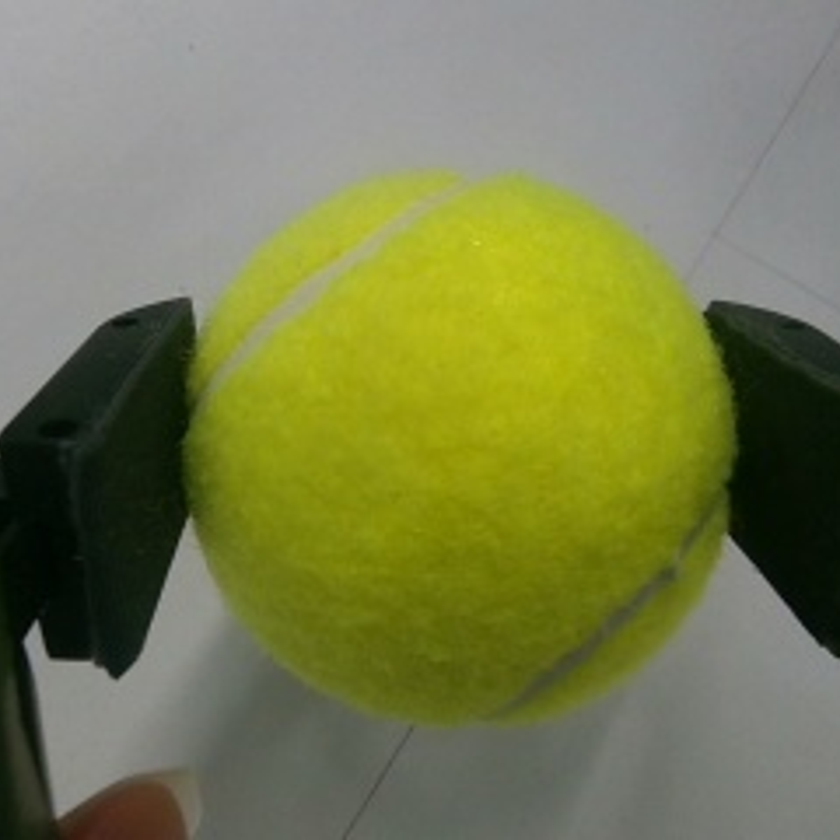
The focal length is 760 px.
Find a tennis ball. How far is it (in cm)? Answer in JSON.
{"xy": [456, 453], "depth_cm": 7.9}
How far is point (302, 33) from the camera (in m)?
0.20
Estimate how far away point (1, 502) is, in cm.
7.7
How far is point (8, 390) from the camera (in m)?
0.15
